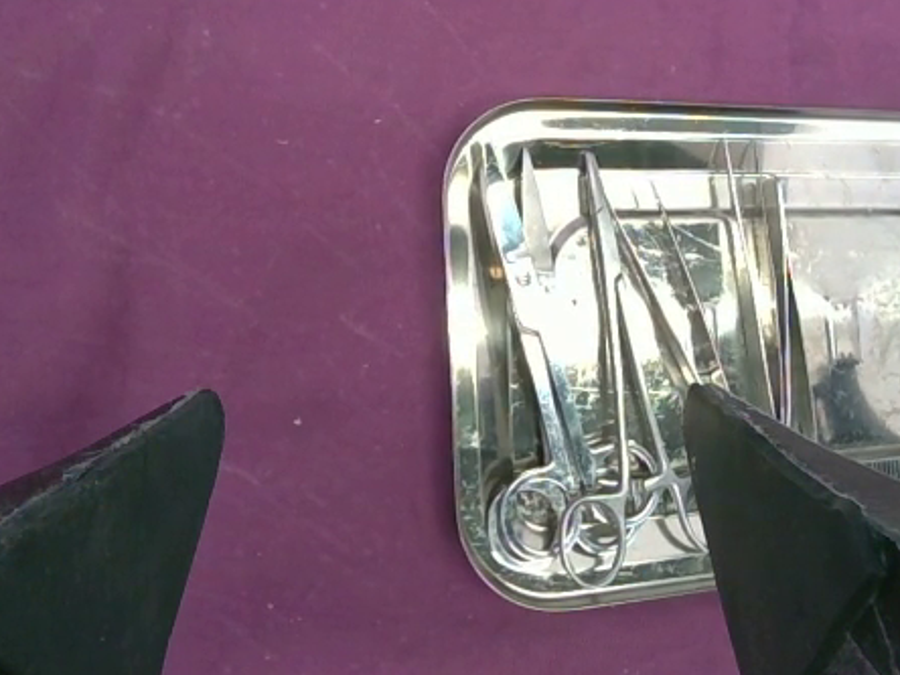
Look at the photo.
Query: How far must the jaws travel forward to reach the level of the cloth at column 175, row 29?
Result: roughly 0.139 metres
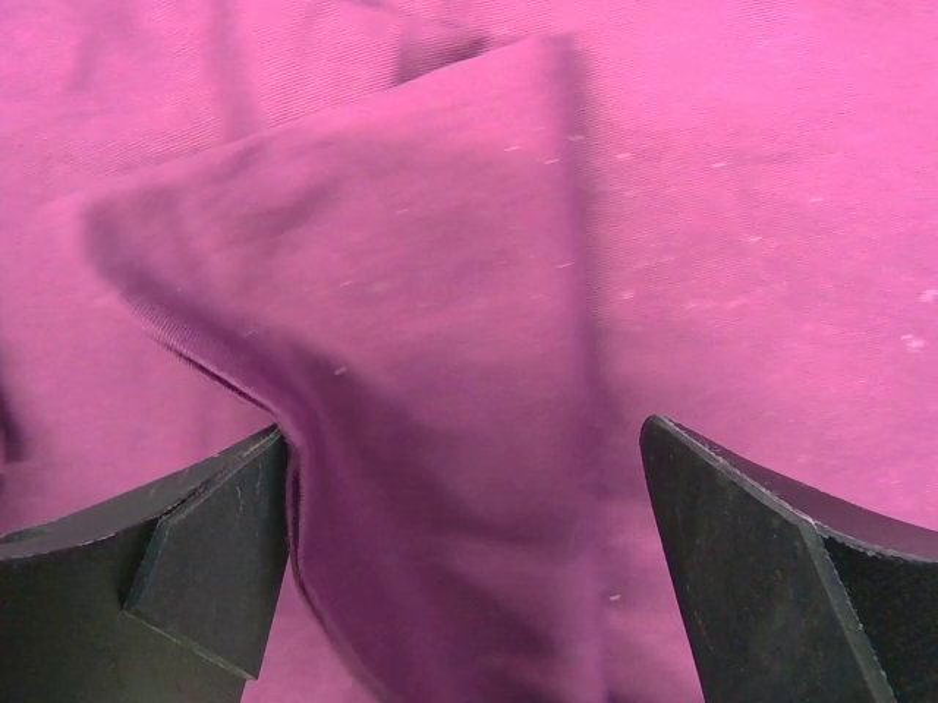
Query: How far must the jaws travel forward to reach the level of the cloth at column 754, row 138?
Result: roughly 0.063 metres
